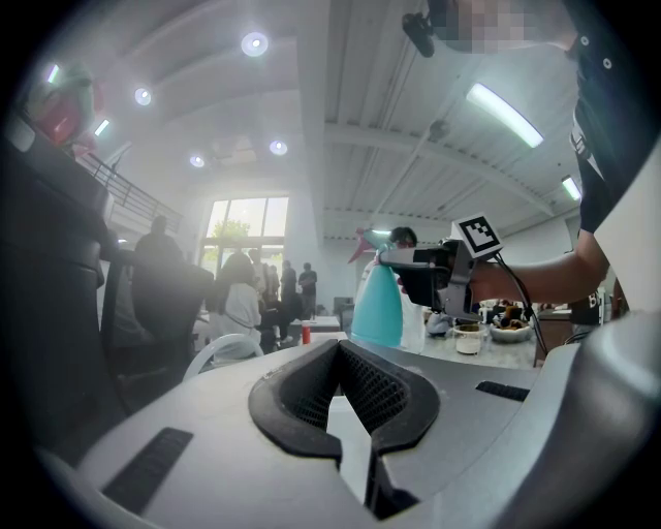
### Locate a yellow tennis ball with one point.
I can't answer that: there isn't a yellow tennis ball in the photo.

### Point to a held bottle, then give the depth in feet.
(377, 301), 0.8 feet

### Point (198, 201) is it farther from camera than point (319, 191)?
Yes

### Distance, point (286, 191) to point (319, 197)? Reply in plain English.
Estimated: 12.5 feet.

